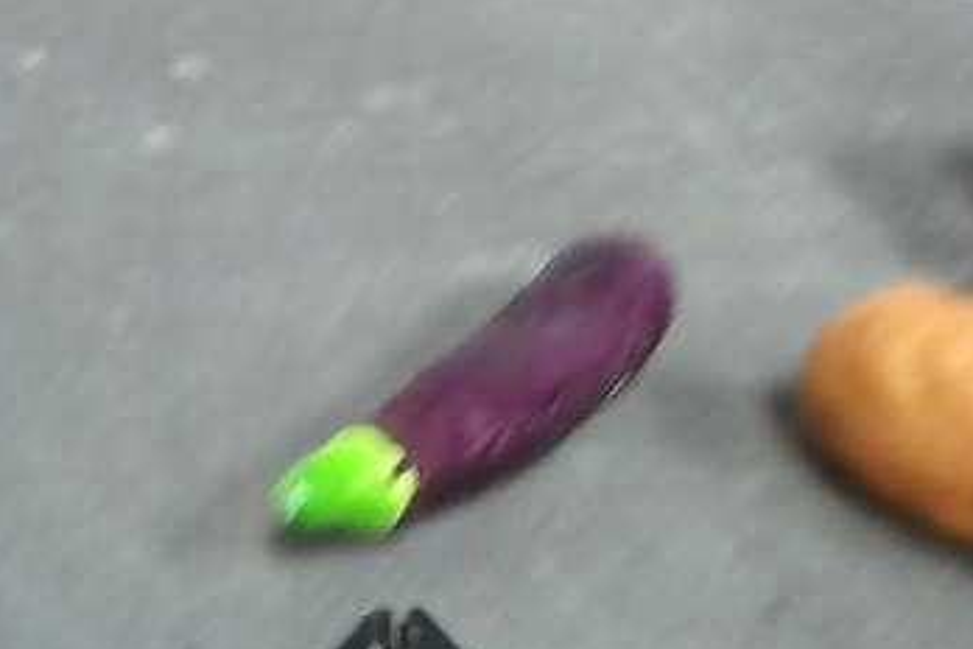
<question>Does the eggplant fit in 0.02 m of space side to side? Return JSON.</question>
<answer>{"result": false}</answer>
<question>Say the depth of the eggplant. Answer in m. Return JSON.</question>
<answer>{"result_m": 0.321}</answer>
